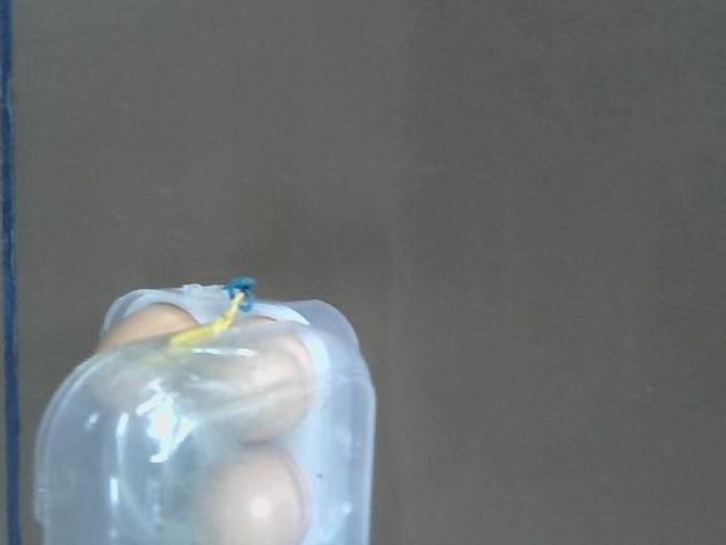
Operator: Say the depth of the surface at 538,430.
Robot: 9.5 in.
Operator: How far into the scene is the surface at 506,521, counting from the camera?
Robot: 9.8 in.
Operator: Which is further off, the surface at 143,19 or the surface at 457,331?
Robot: The surface at 143,19.
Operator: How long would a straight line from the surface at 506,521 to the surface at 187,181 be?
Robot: 7.6 in.
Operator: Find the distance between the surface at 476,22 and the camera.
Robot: 9.4 in.
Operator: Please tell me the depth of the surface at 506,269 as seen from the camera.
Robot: 9.5 in.
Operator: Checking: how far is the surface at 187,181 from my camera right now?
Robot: 11.8 in.
